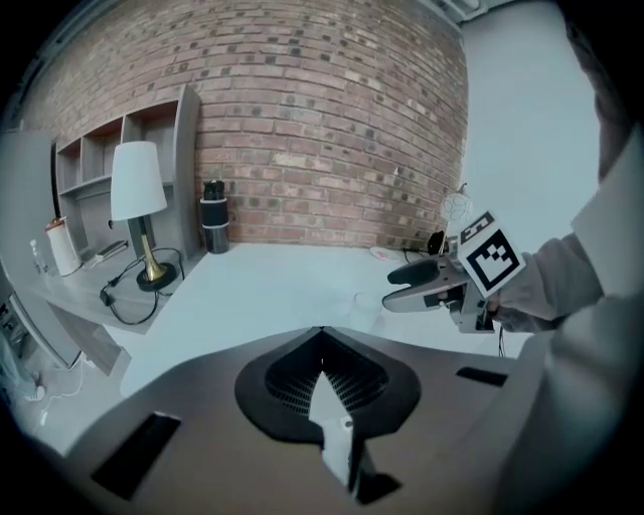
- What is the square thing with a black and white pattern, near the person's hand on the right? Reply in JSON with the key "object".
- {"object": "fiducial marker"}
- What's the as-the-crow-flies distance from the surface at (x=216, y=318) to the surface at (x=207, y=148), in inches?
- 23.0 inches.
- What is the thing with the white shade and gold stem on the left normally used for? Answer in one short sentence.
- It is used to light up a desk or room.
- I'd like the distance from the camera to the dark bottle located at (x=212, y=216). (Unit: inches)
- 16.7 inches.
- Checking: how far is the surface at (x=422, y=275) from the dark bottle located at (x=212, y=216), in inches?
- 23.1 inches.
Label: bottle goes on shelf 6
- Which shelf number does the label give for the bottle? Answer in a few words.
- Shelf 6
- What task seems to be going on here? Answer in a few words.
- Using a hand-held gripper at a table
